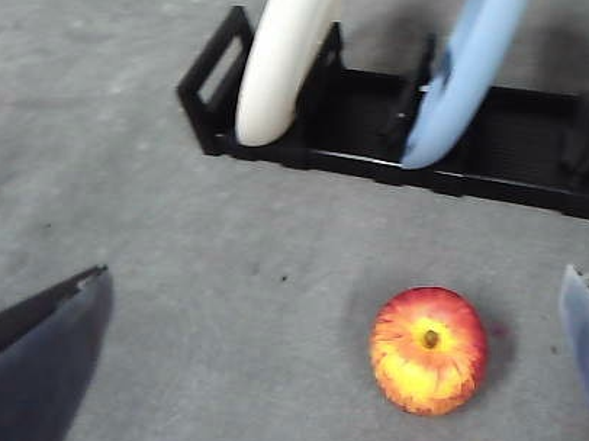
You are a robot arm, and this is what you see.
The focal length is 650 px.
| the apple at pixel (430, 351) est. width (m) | 0.07 |
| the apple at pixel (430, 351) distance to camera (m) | 0.38 |
